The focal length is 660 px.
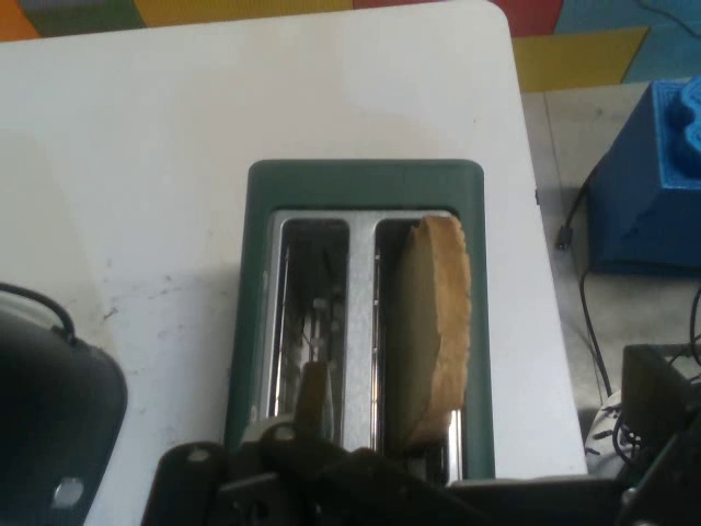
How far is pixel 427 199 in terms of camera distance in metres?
0.345

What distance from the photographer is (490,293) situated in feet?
1.618

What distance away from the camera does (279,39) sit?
1.902 ft

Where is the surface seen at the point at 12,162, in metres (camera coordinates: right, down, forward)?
(-0.278, -0.082, 0.550)

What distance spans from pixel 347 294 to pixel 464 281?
0.073 metres

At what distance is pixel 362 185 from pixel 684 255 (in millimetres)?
754

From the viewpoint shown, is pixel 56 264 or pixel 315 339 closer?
pixel 315 339

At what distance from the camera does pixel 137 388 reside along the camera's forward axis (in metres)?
0.481

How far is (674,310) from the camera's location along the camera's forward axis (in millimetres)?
1048

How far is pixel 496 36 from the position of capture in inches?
22.42

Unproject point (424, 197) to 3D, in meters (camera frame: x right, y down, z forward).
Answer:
(0.038, -0.034, 0.345)

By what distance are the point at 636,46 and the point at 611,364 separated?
515 mm

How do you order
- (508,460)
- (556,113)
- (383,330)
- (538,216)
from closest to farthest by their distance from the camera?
1. (383,330)
2. (508,460)
3. (538,216)
4. (556,113)

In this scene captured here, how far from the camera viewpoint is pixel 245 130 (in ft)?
1.806

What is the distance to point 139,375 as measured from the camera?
0.484 metres

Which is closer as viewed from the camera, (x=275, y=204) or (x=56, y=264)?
(x=275, y=204)

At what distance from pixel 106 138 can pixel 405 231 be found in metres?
0.321

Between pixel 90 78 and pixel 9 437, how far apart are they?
0.338 meters

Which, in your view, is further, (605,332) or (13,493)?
(605,332)

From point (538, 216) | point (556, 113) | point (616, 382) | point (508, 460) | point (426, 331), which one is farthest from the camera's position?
point (556, 113)

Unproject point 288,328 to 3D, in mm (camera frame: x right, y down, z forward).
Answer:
(-34, 35, 353)

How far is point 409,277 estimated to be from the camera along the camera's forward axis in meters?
0.335

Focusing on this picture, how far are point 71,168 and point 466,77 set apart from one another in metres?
0.334
